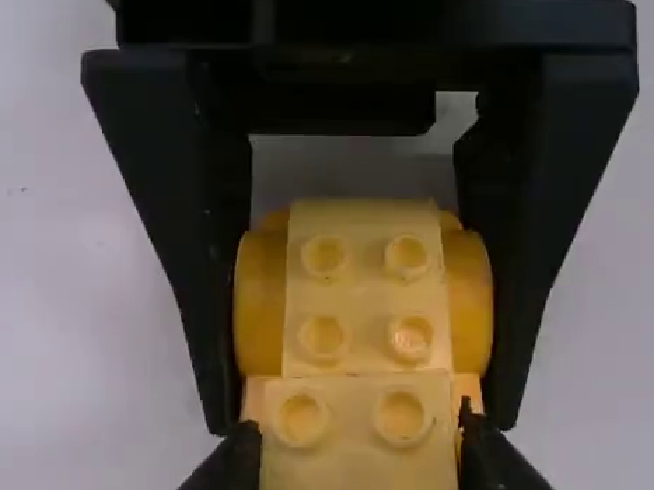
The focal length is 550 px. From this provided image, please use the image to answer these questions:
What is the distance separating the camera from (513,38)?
3.55 inches

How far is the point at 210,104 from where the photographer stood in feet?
0.327

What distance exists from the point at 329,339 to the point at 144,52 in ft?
0.187

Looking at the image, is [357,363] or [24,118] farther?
[24,118]

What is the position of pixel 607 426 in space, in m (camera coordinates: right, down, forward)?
(0.070, 0.045, 0.131)

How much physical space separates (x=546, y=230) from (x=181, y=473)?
10.0 centimetres

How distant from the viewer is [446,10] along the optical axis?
0.296 ft

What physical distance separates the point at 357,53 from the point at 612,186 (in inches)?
4.26

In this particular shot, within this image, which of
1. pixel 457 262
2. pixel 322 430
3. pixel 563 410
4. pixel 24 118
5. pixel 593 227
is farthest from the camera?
pixel 24 118

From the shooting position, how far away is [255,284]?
10.5cm

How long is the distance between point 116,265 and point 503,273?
10.8 cm

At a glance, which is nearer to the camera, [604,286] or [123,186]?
[604,286]

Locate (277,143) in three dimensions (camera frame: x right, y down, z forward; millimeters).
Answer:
(-15, -32, 175)

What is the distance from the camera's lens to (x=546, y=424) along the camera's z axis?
0.434ft

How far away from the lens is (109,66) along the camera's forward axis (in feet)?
0.295

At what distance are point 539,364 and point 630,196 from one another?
0.207 feet

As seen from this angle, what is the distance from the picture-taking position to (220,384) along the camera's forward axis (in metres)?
0.110

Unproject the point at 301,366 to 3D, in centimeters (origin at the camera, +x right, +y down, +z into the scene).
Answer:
(-0.4, 2.1, 9.4)

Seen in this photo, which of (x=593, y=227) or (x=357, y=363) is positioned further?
(x=593, y=227)

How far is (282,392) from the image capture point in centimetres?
9.1

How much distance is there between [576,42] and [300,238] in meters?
0.060

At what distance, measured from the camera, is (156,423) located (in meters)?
0.138

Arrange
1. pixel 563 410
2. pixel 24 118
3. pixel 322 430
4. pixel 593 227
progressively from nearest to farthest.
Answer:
pixel 322 430 → pixel 563 410 → pixel 593 227 → pixel 24 118
